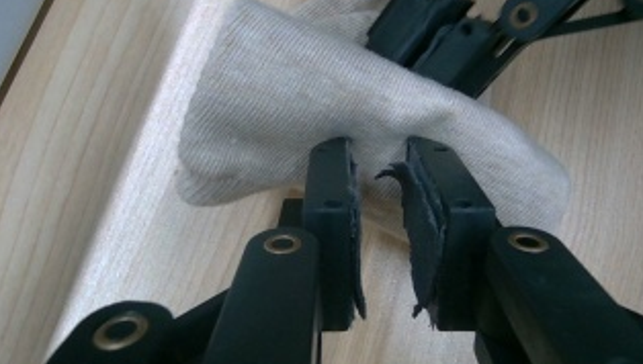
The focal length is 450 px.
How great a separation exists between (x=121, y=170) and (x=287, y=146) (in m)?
0.07

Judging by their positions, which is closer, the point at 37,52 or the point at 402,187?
the point at 402,187

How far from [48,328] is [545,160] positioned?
0.14 metres

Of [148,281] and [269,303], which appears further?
[148,281]

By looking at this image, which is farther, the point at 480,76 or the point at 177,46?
the point at 177,46

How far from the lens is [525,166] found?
0.09 m

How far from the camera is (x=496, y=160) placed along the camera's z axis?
0.285ft

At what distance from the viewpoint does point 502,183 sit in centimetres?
8.7

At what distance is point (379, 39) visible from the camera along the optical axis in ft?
0.35

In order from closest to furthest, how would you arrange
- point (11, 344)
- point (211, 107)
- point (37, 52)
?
1. point (211, 107)
2. point (11, 344)
3. point (37, 52)

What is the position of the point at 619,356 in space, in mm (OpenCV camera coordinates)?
(34, 20, 49)

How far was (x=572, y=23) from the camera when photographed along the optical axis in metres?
0.09

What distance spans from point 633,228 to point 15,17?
205mm

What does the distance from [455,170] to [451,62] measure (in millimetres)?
27

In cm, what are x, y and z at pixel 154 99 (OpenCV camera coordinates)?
(-5.4, -2.7, 14.8)

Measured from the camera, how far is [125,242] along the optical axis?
137 millimetres

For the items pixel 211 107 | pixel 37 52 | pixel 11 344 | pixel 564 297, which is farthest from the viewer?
pixel 37 52

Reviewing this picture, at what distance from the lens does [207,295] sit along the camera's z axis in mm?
134

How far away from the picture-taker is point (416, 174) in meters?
0.09

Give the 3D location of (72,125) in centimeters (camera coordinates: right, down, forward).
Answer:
(-7.9, -1.8, 14.5)

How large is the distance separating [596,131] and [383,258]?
0.09 metres

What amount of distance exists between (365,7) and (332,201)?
62 mm

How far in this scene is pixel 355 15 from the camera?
0.365ft
